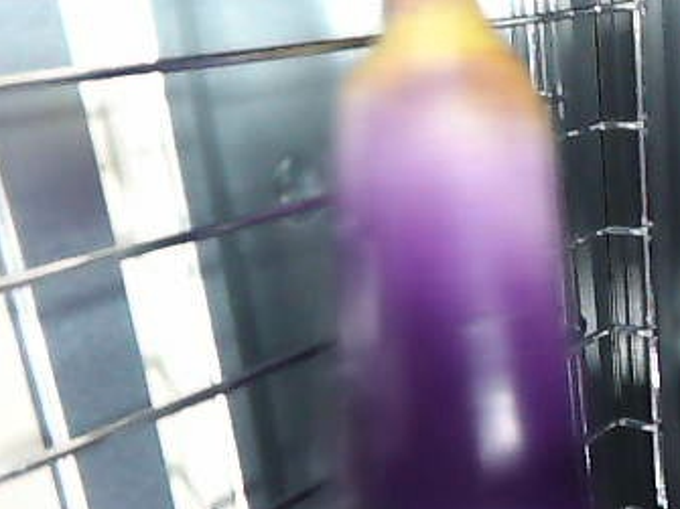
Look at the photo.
depth of the blurred eggplant at (469, 445) About 13.8 centimeters
From the camera's viewpoint, is point (70, 461) closer in than point (398, 276)? Nope
I need to know which of point (419, 201) and point (37, 321) is farther from the camera. Point (37, 321)
Camera-to-point (275, 353) range? About 21.2 centimeters
what is distance of point (622, 272) to the camera About 27.0 centimeters
Camera distance of point (528, 370)? About 14.2 centimeters
